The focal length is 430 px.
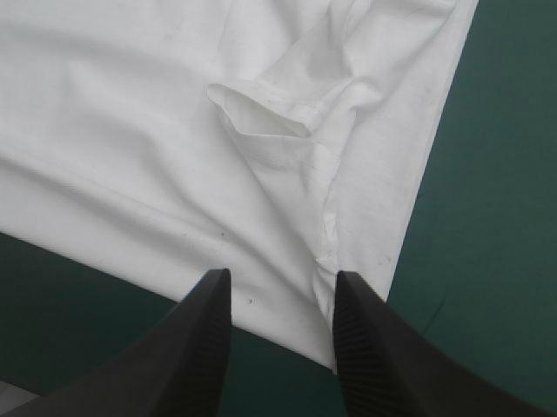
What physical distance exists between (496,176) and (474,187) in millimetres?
15

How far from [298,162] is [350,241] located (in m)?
0.062

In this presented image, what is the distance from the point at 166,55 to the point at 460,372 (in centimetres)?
28.4

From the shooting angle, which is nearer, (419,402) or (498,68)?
(419,402)

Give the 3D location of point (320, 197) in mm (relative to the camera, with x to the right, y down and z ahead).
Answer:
(29, 6, 285)

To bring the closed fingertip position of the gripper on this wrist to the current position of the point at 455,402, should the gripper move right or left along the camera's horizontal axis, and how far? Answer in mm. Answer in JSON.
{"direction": "right", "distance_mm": 24}

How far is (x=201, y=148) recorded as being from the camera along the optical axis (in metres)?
0.298

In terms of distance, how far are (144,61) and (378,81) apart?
163 mm

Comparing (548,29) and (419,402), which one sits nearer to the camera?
(419,402)

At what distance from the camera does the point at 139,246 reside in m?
0.299

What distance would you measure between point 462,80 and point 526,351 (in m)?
0.174

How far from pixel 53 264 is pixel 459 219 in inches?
11.00

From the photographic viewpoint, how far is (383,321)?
9.0cm

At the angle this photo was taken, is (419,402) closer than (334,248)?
Yes

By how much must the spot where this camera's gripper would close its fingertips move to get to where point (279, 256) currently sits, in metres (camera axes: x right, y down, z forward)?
(0.000, 0.013, 0.163)

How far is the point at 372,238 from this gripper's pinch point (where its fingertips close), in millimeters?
168

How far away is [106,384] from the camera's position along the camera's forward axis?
67 millimetres

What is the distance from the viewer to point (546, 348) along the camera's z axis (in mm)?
266

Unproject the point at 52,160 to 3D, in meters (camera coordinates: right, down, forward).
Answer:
(-0.162, -0.020, 0.312)

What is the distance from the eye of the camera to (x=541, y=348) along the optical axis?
0.875ft

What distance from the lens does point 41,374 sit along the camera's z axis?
307 mm

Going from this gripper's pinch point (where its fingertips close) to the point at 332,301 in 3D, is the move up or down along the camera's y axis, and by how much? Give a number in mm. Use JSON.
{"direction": "down", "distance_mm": 41}

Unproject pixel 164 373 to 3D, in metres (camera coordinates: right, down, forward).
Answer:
(-0.019, 0.030, 0.071)

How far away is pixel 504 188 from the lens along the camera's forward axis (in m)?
0.273

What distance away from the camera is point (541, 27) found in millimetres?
273
